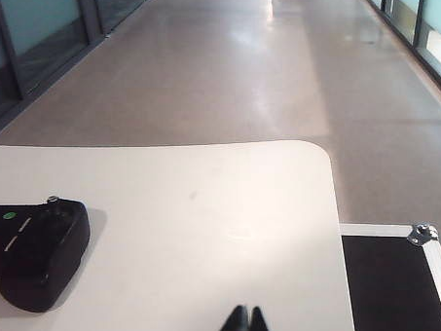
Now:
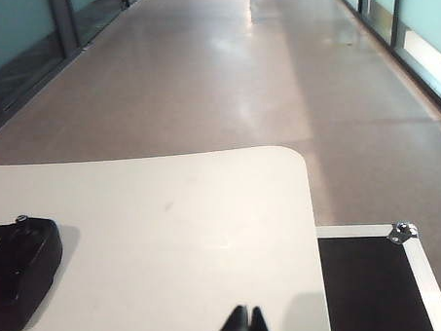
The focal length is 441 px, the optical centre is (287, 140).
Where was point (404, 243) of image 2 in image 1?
[424, 245]
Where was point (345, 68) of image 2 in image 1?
[365, 66]
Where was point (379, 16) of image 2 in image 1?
[402, 14]
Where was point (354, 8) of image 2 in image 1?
[377, 6]
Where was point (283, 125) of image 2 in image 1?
[301, 120]
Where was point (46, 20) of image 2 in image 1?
[71, 7]
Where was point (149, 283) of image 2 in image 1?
[174, 270]
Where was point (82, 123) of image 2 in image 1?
[103, 109]
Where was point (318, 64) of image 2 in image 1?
[339, 61]
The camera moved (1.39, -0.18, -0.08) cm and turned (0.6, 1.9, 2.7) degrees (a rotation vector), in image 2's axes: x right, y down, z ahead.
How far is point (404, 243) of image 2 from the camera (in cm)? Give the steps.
Match in image 1: (424, 245)
Lens distortion: small
Without the rotation = (424, 245) rotated by (-0.6, -1.9, -2.7) degrees = (413, 243)
Disparity in x = 413 - 404 = 9 px, too small to triangulate
Depth by eye ≈ 68.8 cm
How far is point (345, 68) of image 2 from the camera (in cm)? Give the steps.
Match in image 1: (365, 66)
Lens distortion: small
Without the rotation = (365, 66) rotated by (-0.6, -1.9, -2.7) degrees = (346, 68)
Disparity in x = 346 - 345 = 1 px, too small to triangulate
Depth by eye ≈ 308.6 cm
